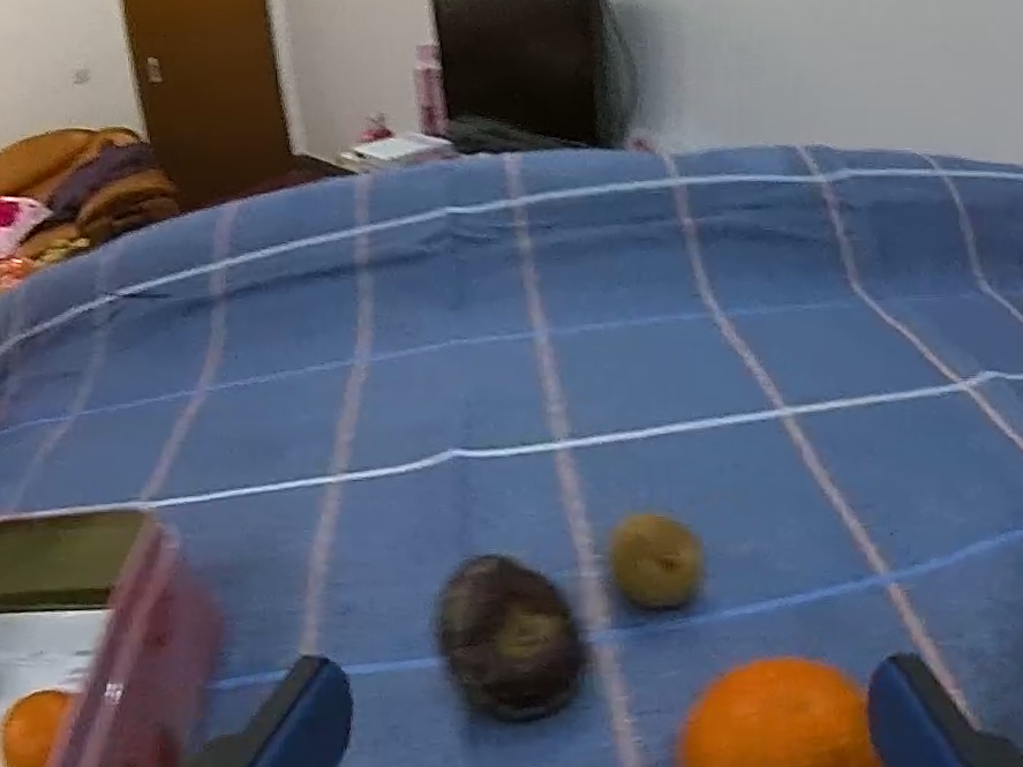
For the dark purple fruit at (511,633), the width is four centimetres.
Comparing the blue checked tablecloth at (743,399) and the greenish-brown fruit at (655,558), the smaller distance from the camera belongs to the greenish-brown fruit.
The straight-line distance between the greenish-brown fruit at (655,558) and the open pink rectangular tin at (149,664) is fourteen centimetres.
